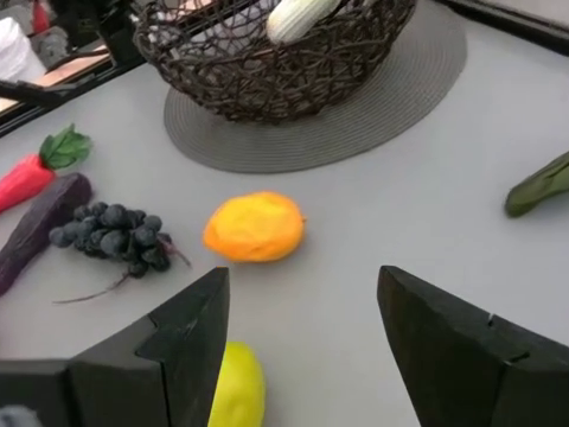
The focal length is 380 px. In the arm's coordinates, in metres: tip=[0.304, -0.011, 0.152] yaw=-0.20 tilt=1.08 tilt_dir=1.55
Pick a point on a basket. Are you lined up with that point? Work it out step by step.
Basket: pixel (262, 82)
Going straight down, the gripper lands at: (366, 410)
Offset right in the picture ≈ -0.041 m
Offset up in the picture ≈ 0.245 m
Picture right, in the arm's axes = (cos(yaw), sin(yaw)) = (cos(-0.20), sin(-0.20)) = (0.980, -0.199)
Picture up, in the arm's axes = (-sin(yaw), cos(yaw)) = (0.199, 0.980)
Move = offset right × picture right + offset up × picture up = -0.041 × (0.980, -0.199) + 0.245 × (0.199, 0.980) = (0.009, 0.248) m
Target = tip + move = (0.304, -0.011) + (0.009, 0.248) = (0.313, 0.237) m
Length of the move = √(0.009² + 0.248²) = 0.248 m
Lined up (within 0.02 m)? 0.248 ≥ 0.02, so no
